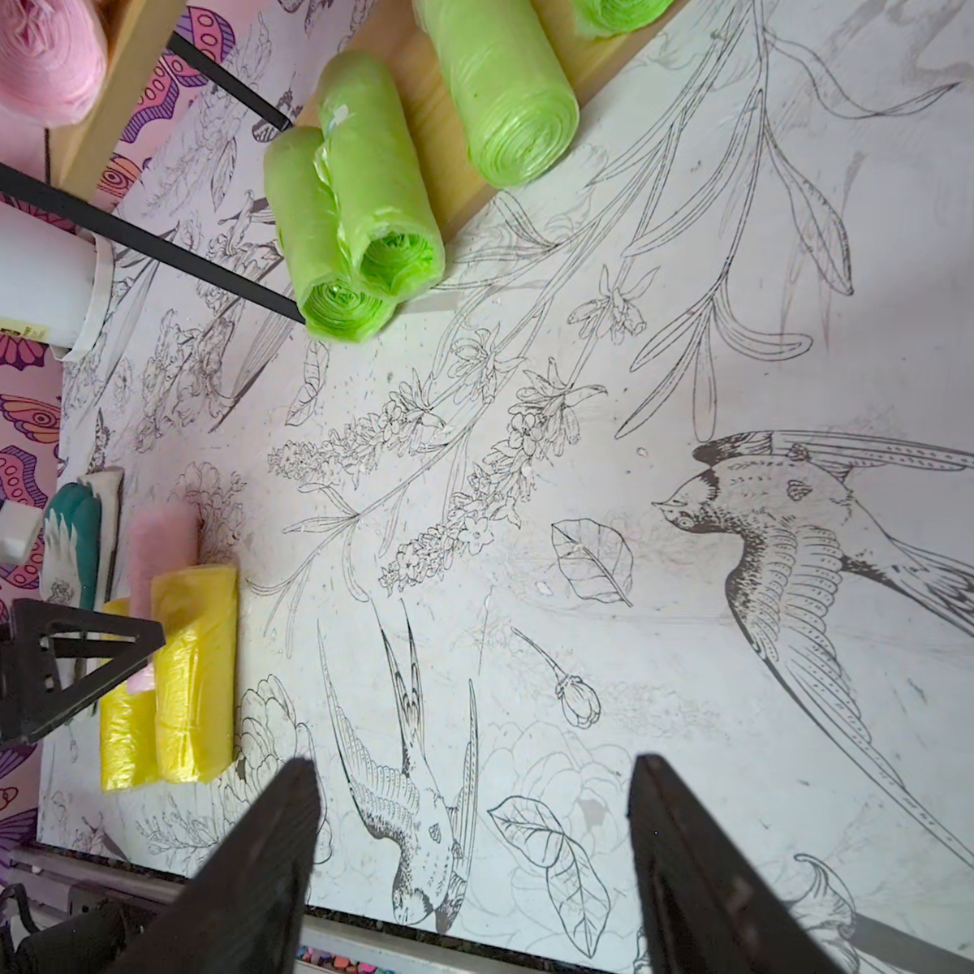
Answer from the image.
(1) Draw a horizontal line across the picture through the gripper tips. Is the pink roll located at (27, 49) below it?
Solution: No.
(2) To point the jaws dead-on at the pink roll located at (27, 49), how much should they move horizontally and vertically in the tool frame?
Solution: 6.6 inches left, 5.1 inches up.
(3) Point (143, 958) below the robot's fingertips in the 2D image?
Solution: Yes.
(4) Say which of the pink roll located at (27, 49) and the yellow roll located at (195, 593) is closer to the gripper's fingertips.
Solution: The pink roll.
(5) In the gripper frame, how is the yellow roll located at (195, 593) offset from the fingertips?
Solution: 8.0 inches left, 6.3 inches down, 10.2 inches forward.
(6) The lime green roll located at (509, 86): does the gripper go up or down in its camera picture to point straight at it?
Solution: Up.
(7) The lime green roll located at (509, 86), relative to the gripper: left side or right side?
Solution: Right.
